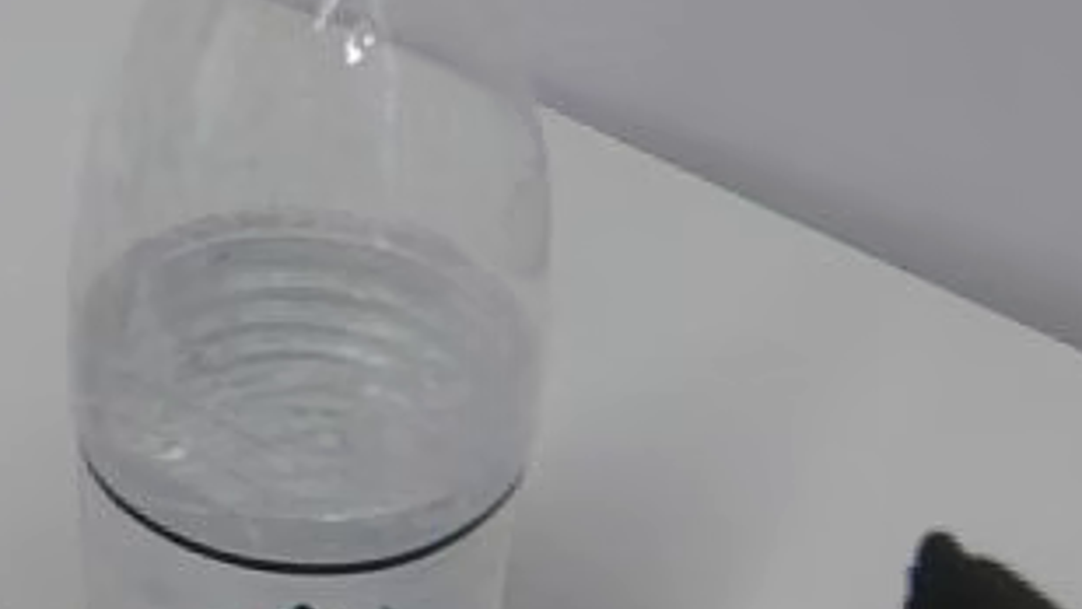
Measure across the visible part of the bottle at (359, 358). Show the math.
True size: about 5.8 cm
Edges: (75, 336), (535, 372)
Size in the image = sqrt((535 - 75)^2 + (372 - 336)^2) = 461 px
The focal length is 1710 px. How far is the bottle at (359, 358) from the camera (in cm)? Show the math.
Distance from the camera = focal length * true size / size in the image = 1710 * 5.8 / 461 = 21.5 cm
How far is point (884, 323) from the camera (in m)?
0.459
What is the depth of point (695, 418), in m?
0.422
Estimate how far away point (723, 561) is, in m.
0.384
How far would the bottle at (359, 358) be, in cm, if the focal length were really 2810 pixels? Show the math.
Distance from the camera = focal length * true size / size in the image = 2810 * 5.8 / 461 = 35.4 cm
